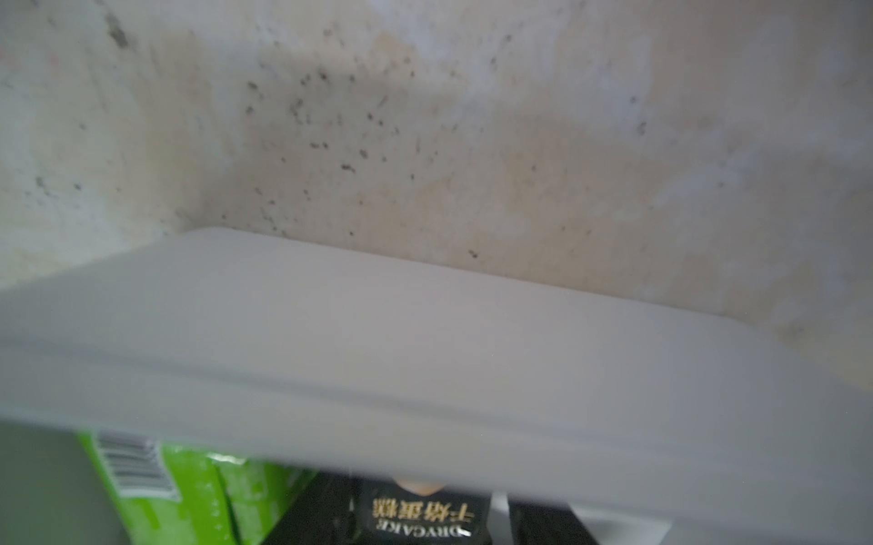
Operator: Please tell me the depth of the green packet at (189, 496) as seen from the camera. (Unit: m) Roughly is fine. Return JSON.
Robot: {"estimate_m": 0.07}
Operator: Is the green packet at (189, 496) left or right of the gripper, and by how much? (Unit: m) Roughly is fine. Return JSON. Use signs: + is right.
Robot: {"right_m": -0.06}
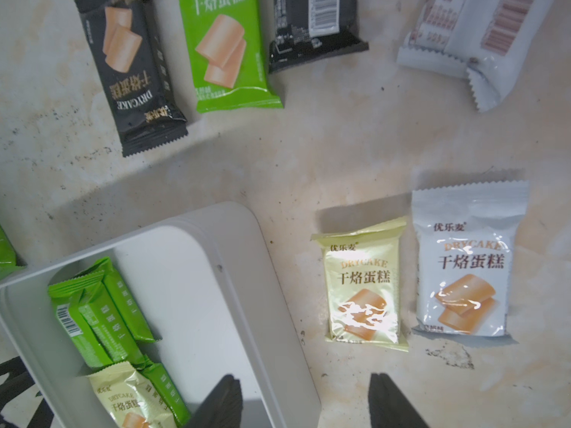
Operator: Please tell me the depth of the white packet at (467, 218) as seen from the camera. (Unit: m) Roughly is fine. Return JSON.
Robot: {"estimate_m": 0.14}
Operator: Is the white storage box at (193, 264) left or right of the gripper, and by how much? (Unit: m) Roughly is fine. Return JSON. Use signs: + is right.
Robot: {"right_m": -0.09}
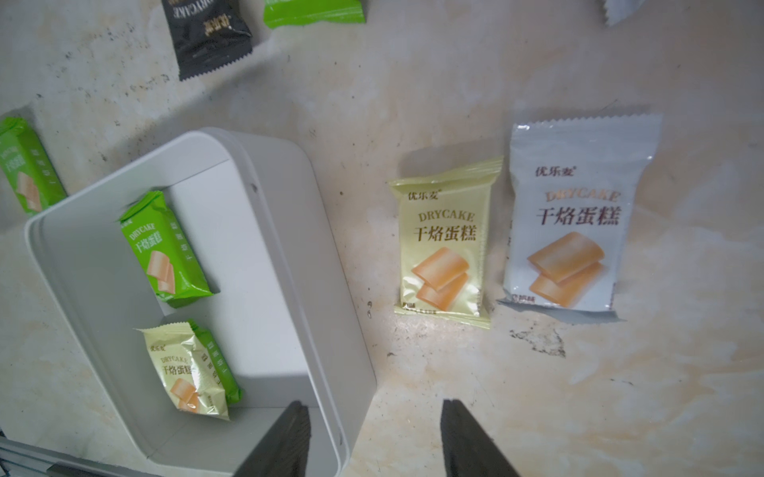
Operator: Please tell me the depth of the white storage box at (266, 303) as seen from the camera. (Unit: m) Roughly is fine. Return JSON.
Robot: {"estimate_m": 0.20}
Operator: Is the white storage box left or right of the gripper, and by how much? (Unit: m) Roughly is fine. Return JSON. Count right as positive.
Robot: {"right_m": -0.08}
